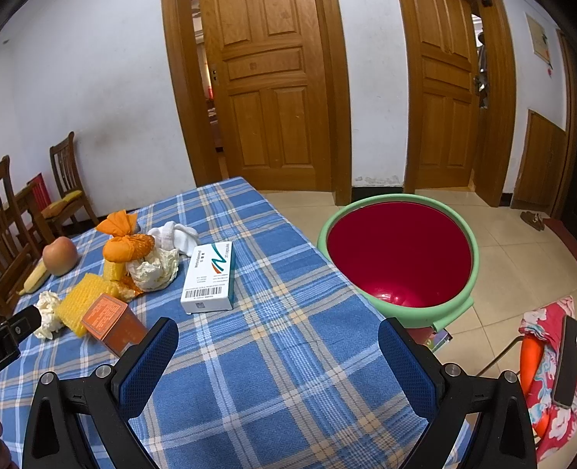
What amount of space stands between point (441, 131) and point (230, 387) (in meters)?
1.950

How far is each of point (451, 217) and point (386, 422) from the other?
1.071 feet

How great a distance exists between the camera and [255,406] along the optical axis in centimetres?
13.5

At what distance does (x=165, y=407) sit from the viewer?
13.0 centimetres

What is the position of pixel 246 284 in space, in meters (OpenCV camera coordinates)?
(-0.044, 0.052, 0.243)

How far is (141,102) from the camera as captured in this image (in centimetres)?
110.0

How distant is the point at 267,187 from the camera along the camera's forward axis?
1756 millimetres

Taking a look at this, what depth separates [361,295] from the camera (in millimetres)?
217

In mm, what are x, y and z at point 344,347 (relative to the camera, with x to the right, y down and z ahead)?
(45, 89, 171)

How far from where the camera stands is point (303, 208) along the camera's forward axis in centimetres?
150.5

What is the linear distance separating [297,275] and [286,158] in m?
1.480

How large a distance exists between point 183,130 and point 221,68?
547 mm

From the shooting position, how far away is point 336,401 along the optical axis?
0.440ft

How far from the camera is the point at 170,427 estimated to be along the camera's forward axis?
0.381 ft

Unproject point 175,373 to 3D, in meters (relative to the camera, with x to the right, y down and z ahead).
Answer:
(-0.094, 0.115, 0.157)

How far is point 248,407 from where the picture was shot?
135mm

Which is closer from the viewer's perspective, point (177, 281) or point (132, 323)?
point (132, 323)

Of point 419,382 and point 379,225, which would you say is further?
point 379,225

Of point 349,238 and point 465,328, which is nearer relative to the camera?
point 349,238

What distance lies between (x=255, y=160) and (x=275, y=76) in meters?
0.633

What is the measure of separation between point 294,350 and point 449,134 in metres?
1.961

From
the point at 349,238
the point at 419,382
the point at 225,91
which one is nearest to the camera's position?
the point at 419,382

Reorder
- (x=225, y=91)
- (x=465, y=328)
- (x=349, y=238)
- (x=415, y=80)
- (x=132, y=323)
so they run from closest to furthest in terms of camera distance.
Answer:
(x=132, y=323) → (x=349, y=238) → (x=465, y=328) → (x=415, y=80) → (x=225, y=91)
